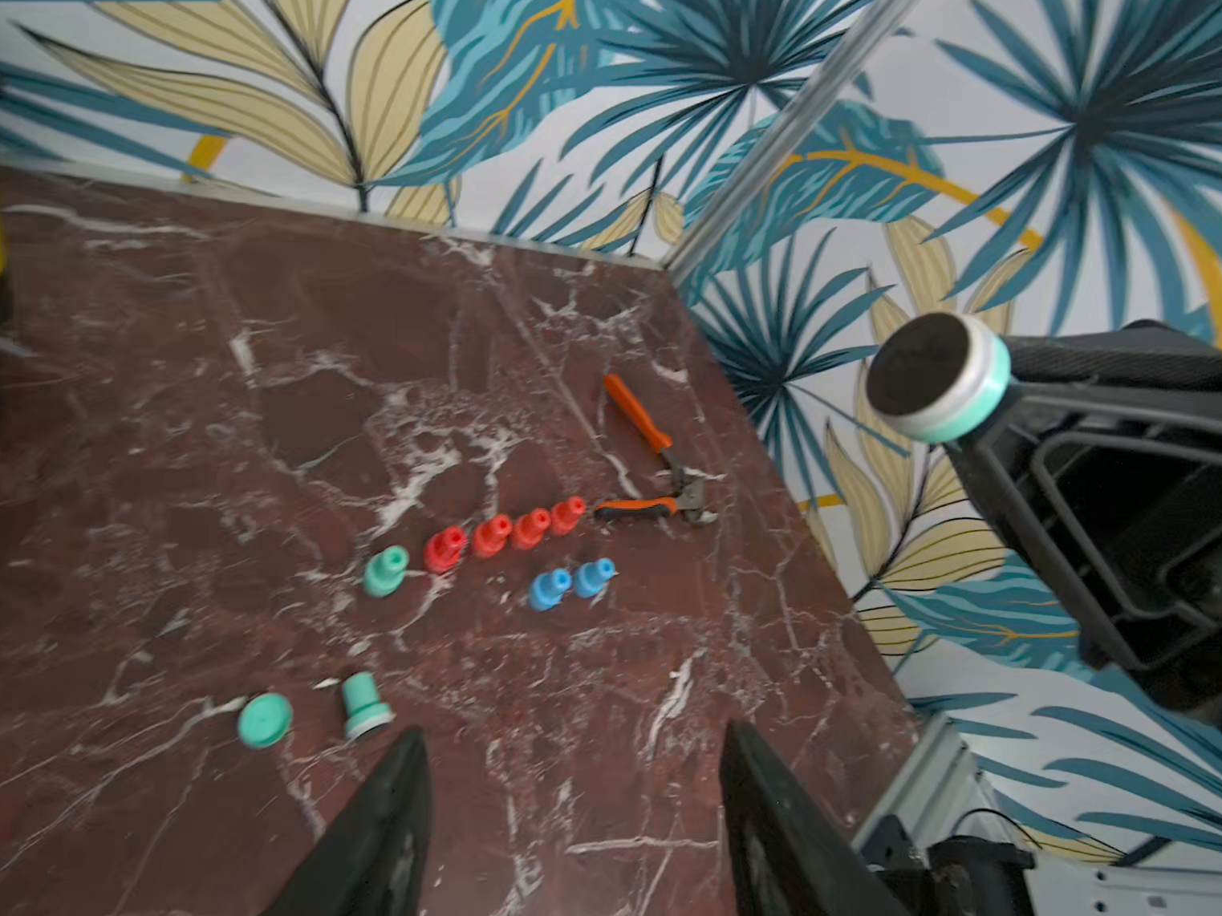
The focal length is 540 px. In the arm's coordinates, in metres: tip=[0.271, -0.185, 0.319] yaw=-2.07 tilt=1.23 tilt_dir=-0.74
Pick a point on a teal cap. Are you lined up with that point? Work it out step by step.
Teal cap: at (264, 723)
Where the gripper would land, going straight down: (259, 858)
Gap right in the image ≈ -0.018 m
Gap up in the image ≈ 0.060 m
Image right, in the arm's axes = (cos(yaw), sin(yaw)) = (cos(-2.07), sin(-2.07)) = (-0.479, -0.878)
Image up, in the arm's axes = (-sin(yaw), cos(yaw)) = (0.878, -0.479)
Move = gap right * image right + gap up * image up = -0.018 * (-0.479, -0.878) + 0.060 * (0.878, -0.479) = (0.061, -0.013) m
Goal = tip + move = (0.271, -0.185) + (0.061, -0.013) = (0.332, -0.198) m
Length of the move = sqrt(0.061^2 + (-0.013)^2) = 0.062 m
Lined up (within 0.02 m)? 0.062 >= 0.02, so no
